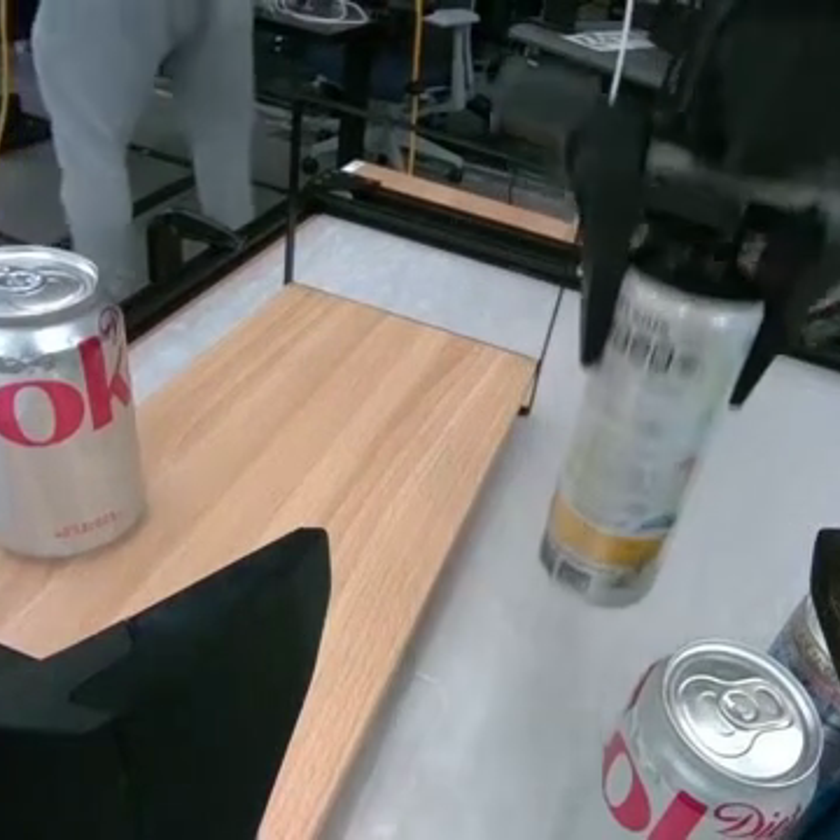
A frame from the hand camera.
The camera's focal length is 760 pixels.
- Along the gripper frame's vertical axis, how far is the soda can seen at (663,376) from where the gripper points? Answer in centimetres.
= down: 2.1
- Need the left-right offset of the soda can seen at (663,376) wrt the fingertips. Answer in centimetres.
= right: 5.0
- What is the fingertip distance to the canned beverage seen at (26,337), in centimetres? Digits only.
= 24.3
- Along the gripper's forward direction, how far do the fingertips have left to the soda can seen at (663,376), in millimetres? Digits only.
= 169
